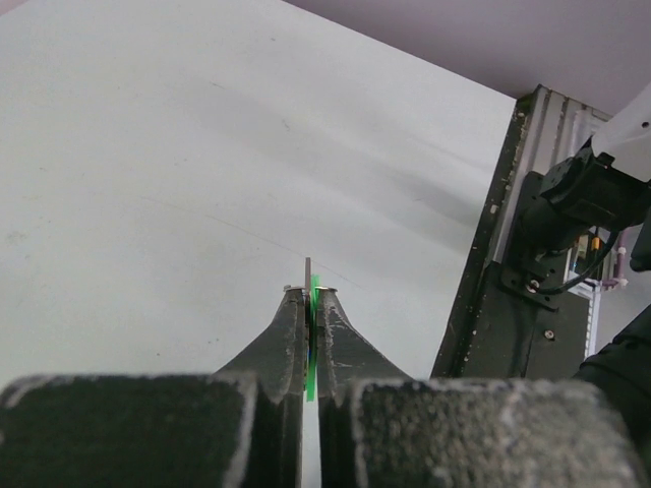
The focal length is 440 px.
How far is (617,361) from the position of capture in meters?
0.226

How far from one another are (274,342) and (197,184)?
17.05 inches

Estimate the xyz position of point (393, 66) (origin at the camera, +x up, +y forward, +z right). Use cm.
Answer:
(27.7, 68.2, 10.5)

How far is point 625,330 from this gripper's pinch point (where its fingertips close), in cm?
19.3

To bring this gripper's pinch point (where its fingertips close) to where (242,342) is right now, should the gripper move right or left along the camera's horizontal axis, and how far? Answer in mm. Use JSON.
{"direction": "left", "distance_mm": 74}

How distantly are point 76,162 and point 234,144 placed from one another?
179 millimetres

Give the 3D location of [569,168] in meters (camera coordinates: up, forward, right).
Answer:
(0.074, 0.429, 0.238)

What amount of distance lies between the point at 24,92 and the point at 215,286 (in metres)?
0.358

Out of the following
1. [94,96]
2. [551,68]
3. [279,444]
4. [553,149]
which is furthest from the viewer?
[551,68]

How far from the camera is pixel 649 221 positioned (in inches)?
10.06

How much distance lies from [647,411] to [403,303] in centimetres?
26.7

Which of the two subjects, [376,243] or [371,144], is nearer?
[376,243]

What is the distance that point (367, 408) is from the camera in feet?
0.112

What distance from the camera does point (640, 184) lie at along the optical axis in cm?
39.8

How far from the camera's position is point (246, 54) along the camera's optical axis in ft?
2.089

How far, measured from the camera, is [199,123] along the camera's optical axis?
1.799 feet

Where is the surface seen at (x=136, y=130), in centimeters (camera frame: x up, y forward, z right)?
(13.8, 52.5, -22.9)

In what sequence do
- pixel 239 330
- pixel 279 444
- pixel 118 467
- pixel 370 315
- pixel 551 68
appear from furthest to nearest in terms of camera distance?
pixel 551 68, pixel 370 315, pixel 239 330, pixel 279 444, pixel 118 467

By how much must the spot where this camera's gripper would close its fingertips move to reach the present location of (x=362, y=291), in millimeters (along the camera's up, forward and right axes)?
(-31, 314, 43)

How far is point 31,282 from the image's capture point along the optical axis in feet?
1.327

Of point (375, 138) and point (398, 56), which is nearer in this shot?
point (375, 138)

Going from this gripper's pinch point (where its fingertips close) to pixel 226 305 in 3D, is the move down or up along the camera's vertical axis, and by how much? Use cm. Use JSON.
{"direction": "down", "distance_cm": 4.1}

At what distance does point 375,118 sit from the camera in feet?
2.003

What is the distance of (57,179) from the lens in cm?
46.9

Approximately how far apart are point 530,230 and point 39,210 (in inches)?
21.07

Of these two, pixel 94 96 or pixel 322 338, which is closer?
pixel 322 338

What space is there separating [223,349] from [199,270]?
0.284ft
